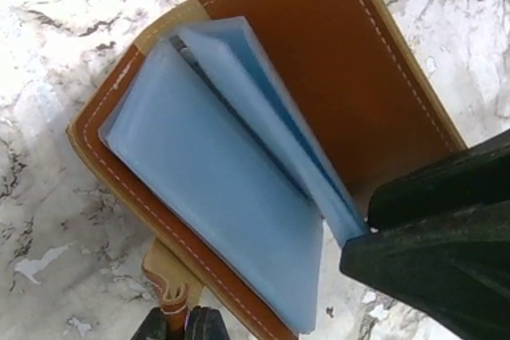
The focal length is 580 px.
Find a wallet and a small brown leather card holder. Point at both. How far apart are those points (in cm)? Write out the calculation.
Wallet: pixel (260, 109), depth ≈ 15.5 cm
Small brown leather card holder: pixel (308, 3), depth ≈ 14.9 cm
Offset across the image ≈ 2.9 cm
Depth offset = 15.5 − 14.9 = 0.6 cm
Distance = √(offset across the image² + depth offset²) = √(2.9² + 0.6²) = 3.0 cm
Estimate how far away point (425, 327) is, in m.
0.292
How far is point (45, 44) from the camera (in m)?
0.180
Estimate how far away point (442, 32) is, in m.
0.283
